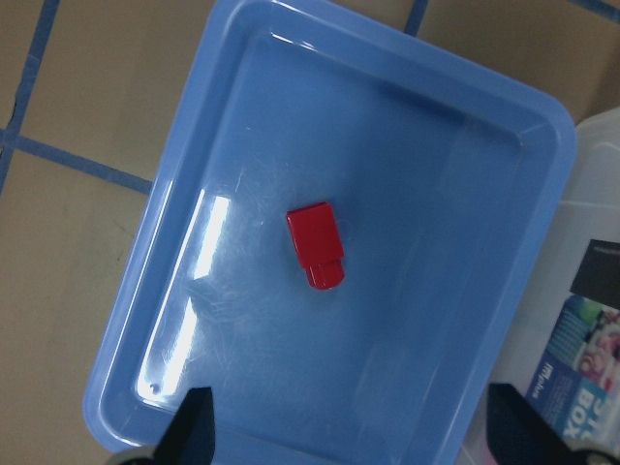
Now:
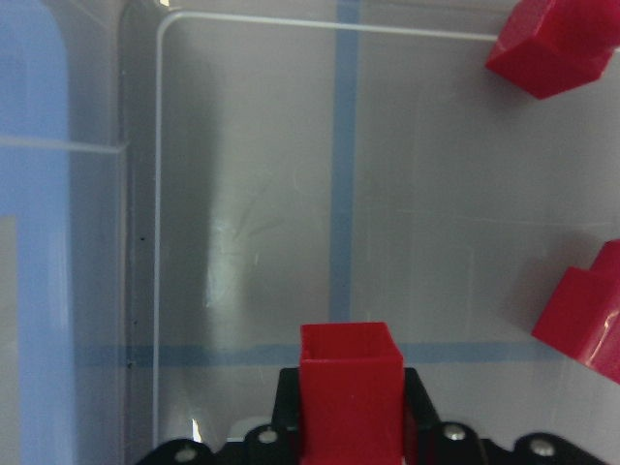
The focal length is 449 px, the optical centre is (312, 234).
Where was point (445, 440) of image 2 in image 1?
on the gripper
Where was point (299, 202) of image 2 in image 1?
out of view
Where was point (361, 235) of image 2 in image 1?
out of view
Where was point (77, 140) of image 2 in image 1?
[564, 199]
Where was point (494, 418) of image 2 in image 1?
out of view
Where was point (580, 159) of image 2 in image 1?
out of view
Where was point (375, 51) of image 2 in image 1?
out of view
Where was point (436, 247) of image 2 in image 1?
out of view
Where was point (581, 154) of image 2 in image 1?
out of view
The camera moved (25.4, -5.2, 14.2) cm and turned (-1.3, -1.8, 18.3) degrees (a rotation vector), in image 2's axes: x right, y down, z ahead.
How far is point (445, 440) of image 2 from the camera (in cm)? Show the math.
Match in image 1: it moves with the camera, so can't triangulate
Depth: about 11.0 cm
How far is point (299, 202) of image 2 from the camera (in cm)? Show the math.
Match in image 1: out of view, so can't triangulate
Depth: about 20.0 cm
